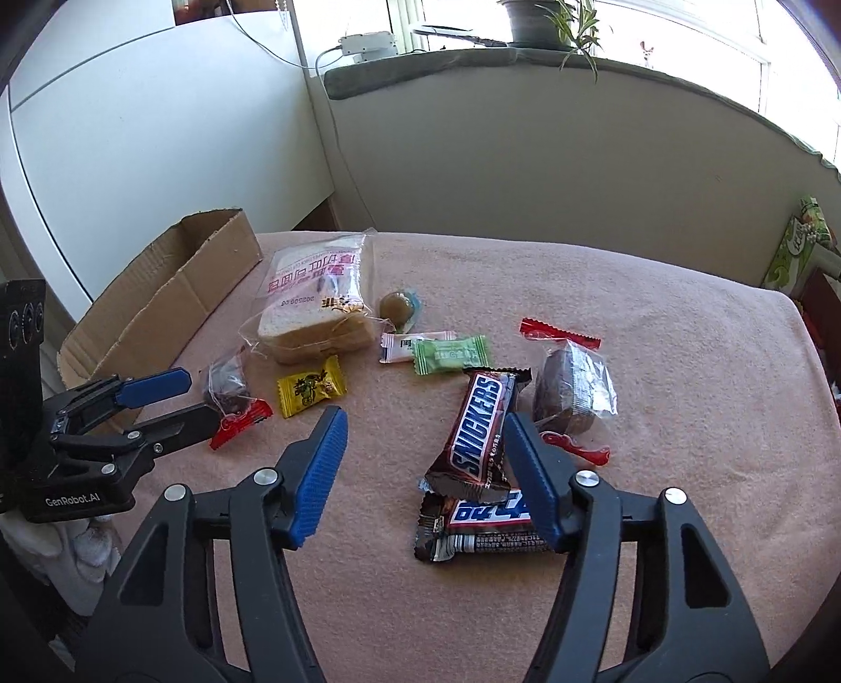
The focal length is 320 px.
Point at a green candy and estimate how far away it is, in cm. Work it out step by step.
Location: (450, 354)
Edges: (412, 358), (487, 349)
Size in pixels = √((487 − 412)² + (358 − 349)²) = 76 px
Real size ≈ 4.7 cm
Distance = focal length × real size / size in pixels = 320 × 4.7 / 76 = 19.8 cm
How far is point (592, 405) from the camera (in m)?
0.130
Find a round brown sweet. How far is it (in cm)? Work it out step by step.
Location: (397, 306)
Edges: (386, 295), (415, 321)
Size in pixels = √((415 − 386)² + (321 − 295)²) = 39 px
Real size ≈ 2.6 cm
Distance = focal length × real size / size in pixels = 320 × 2.6 / 39 = 21.3 cm
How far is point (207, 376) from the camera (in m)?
0.181
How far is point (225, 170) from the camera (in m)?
0.446
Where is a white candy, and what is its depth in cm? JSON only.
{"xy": [404, 346], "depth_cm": 20.6}
